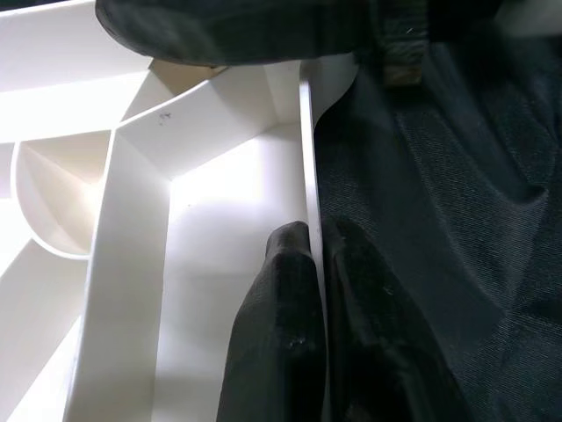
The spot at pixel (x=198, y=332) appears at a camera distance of 5in.
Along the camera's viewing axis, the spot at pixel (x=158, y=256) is 5in out.
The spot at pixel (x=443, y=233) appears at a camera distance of 5in.
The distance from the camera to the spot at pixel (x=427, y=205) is 5in.
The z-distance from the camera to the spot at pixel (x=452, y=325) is 4in.
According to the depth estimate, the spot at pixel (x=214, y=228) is 6in from the camera.
